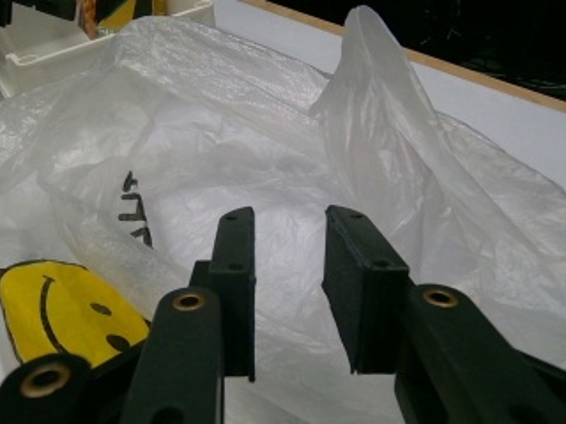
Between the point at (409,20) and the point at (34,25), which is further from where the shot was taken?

the point at (409,20)

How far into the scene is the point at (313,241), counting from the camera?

roughly 254 mm

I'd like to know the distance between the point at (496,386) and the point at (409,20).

roughly 1786 mm

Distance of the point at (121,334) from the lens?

roughly 171 mm

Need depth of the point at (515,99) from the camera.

roughly 377 mm

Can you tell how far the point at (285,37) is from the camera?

roughly 511 mm

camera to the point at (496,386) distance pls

roughly 51 mm

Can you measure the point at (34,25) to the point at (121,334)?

roughly 522 mm

